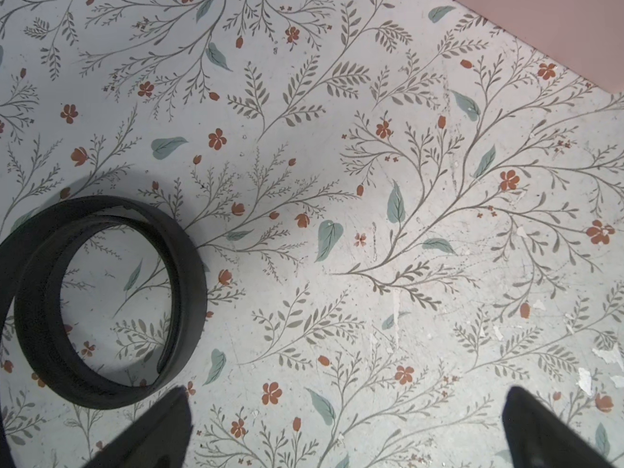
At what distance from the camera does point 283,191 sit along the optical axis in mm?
270

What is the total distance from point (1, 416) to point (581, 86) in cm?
53.9

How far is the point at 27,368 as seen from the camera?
30.1 cm

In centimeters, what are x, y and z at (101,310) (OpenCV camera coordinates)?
(-17.4, 6.0, 29.2)

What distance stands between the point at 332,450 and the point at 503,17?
0.344 m

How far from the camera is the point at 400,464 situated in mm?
240

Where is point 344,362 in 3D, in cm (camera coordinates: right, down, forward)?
(2.7, 9.3, 25.2)

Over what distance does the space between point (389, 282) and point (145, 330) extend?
0.669 feet

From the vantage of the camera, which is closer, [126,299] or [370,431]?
[370,431]

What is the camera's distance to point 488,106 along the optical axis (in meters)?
0.243

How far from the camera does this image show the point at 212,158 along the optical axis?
0.927ft

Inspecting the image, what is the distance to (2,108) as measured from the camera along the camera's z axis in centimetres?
32.2

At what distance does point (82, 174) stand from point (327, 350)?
257mm

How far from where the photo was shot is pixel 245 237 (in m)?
0.273

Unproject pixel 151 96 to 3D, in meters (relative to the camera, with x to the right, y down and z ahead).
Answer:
(-0.140, -0.115, 0.296)

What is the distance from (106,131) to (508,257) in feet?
1.165

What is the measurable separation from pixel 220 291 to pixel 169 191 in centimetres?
9.2

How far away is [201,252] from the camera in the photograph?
0.279 meters

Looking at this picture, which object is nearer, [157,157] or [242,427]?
[242,427]

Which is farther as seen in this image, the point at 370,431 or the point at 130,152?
the point at 130,152

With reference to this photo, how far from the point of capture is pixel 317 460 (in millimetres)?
252

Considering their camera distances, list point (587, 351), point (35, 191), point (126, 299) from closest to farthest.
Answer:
point (587, 351), point (126, 299), point (35, 191)

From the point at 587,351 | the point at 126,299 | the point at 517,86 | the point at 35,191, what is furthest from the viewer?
the point at 35,191
